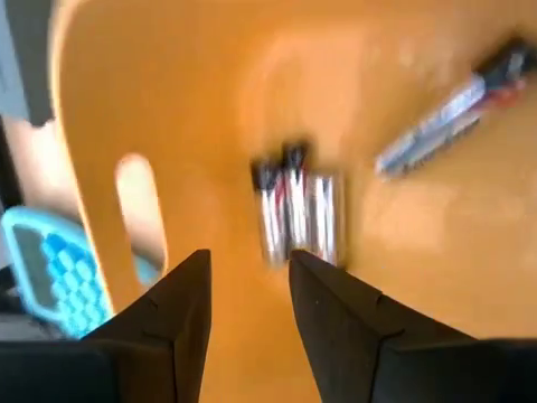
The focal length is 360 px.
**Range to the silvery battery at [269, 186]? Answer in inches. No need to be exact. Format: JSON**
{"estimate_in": 6}

